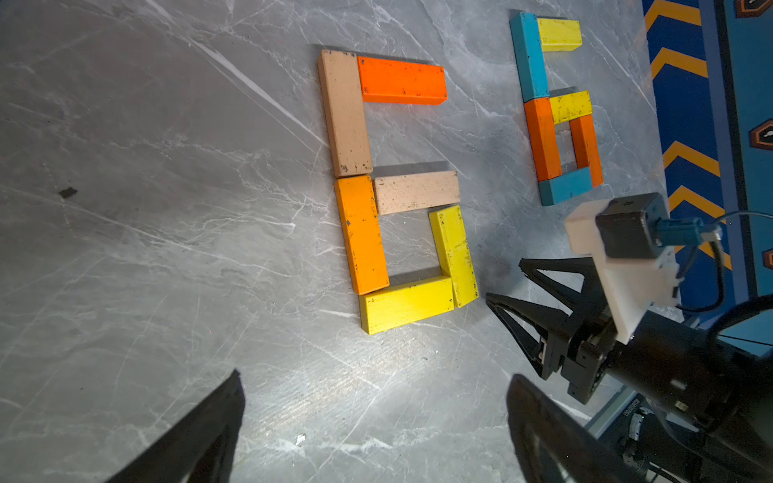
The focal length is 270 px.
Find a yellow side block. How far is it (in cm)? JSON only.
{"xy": [398, 306], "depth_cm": 22.9}
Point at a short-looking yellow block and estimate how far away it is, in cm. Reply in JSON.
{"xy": [559, 32], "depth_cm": 33.7}
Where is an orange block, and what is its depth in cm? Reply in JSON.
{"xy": [406, 83], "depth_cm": 23.6}
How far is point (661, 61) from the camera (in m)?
0.519
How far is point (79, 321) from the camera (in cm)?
15.3
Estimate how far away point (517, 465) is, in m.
0.311
